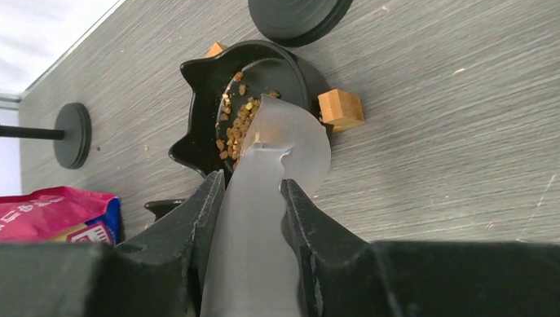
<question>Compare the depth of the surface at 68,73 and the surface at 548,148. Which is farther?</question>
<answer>The surface at 68,73</answer>
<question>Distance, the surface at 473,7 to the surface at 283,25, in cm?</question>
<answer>14.4 centimeters</answer>
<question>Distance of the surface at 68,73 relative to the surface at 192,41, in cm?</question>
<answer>33.4 centimeters</answer>
